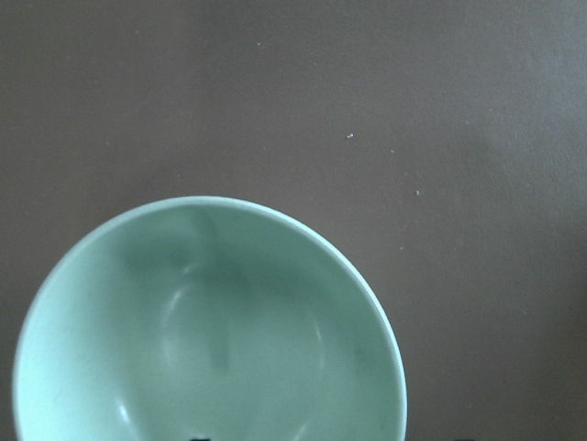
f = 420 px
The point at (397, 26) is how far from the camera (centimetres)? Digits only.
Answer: 19.2
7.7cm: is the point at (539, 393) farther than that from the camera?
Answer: yes
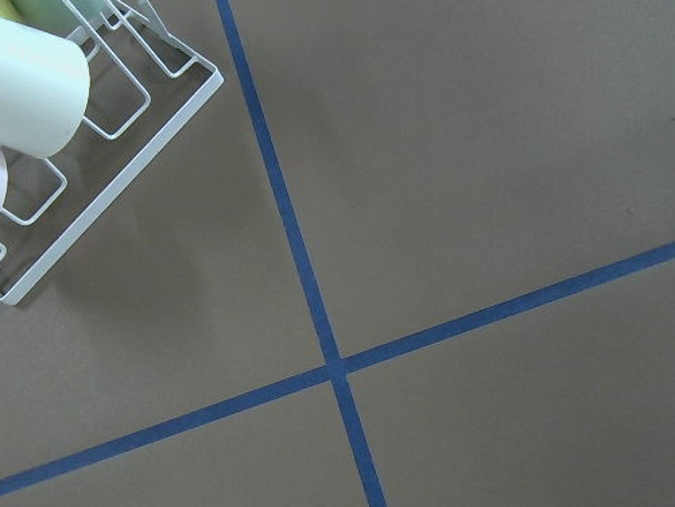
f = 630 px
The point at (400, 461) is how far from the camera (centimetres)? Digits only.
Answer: 36.2
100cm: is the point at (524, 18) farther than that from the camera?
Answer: no
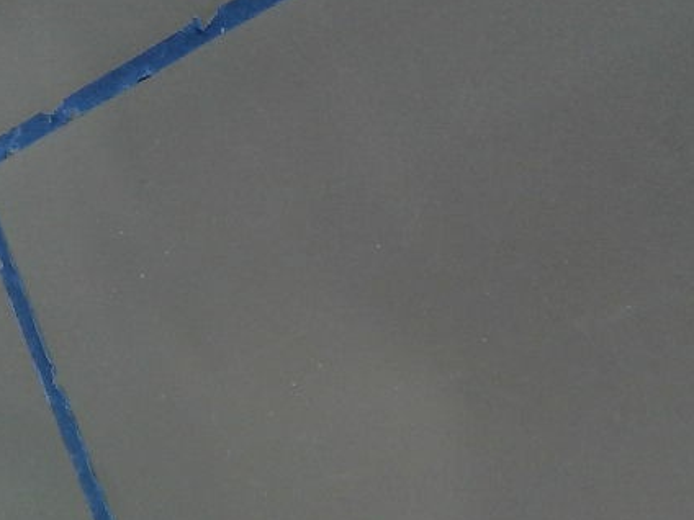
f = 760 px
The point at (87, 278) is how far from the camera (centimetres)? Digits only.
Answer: 33.0
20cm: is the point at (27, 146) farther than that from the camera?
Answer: yes
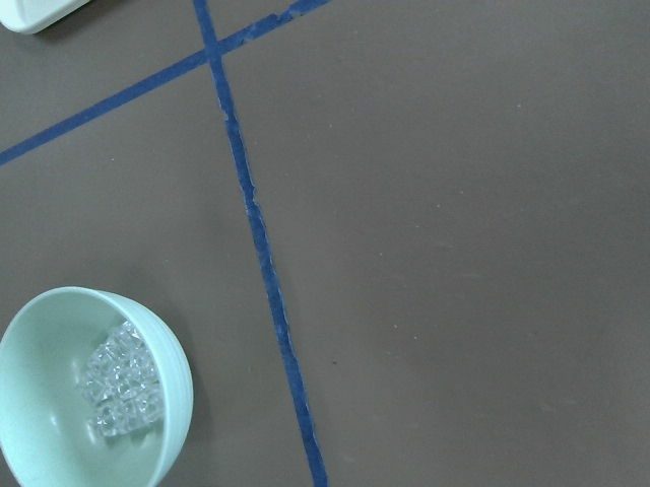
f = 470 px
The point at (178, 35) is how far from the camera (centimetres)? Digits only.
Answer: 32.2
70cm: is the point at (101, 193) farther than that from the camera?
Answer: no
